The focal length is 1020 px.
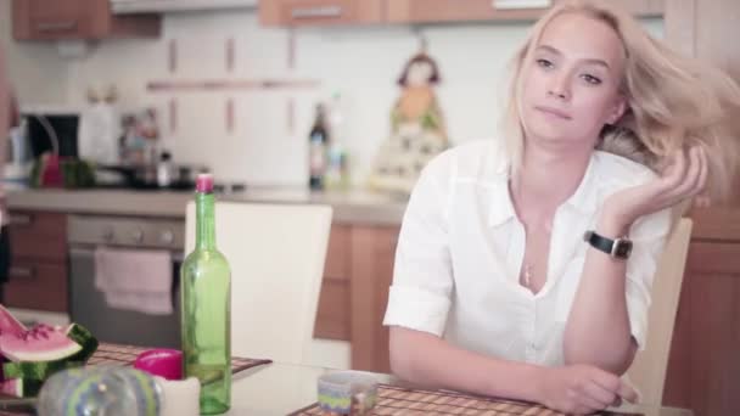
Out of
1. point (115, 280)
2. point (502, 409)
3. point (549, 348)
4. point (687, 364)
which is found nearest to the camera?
point (502, 409)

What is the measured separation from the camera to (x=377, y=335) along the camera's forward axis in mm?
3150

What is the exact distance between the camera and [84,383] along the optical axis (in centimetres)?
114

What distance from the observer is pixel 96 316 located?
3.54 metres

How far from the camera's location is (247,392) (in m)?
1.46

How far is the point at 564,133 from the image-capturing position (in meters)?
1.71

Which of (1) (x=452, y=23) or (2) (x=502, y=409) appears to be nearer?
(2) (x=502, y=409)

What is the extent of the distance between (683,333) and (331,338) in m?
1.06

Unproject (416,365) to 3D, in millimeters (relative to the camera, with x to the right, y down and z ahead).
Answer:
(76, 257, 1660)

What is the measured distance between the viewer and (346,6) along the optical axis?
3.35 meters

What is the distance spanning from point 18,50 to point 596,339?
10.0ft

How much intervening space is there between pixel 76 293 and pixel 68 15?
42.1 inches

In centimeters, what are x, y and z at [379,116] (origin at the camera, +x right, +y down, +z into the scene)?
(3, -33, 367)

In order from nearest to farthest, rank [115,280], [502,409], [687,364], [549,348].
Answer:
[502,409] < [549,348] < [687,364] < [115,280]

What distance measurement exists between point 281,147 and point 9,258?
3.49 feet

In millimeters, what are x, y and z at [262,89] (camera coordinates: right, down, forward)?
(-407, -448, 3854)

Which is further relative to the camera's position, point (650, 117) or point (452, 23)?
point (452, 23)

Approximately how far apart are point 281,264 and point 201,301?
66 cm

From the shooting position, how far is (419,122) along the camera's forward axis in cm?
353

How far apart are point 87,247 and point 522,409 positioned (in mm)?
2488

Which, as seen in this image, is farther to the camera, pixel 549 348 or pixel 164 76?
pixel 164 76

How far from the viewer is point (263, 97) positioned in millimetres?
3857

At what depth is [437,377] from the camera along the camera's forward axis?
1613 mm
